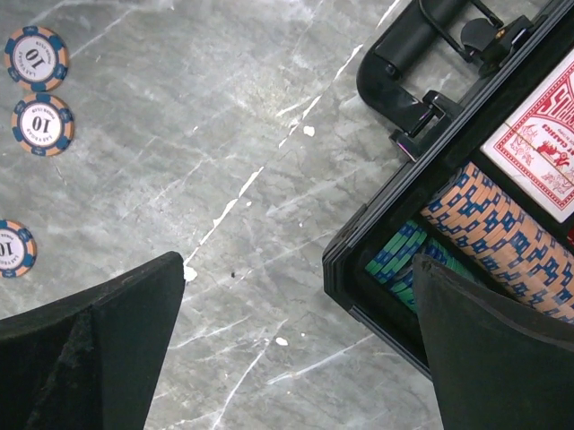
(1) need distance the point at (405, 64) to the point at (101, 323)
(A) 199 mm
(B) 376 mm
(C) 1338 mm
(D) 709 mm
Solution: (A)
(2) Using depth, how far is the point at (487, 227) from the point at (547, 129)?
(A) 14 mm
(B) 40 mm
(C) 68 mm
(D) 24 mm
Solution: (C)
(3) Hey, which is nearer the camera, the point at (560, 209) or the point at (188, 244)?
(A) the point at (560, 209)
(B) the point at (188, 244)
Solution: (A)
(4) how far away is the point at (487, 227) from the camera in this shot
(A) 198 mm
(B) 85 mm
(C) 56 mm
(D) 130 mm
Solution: (A)
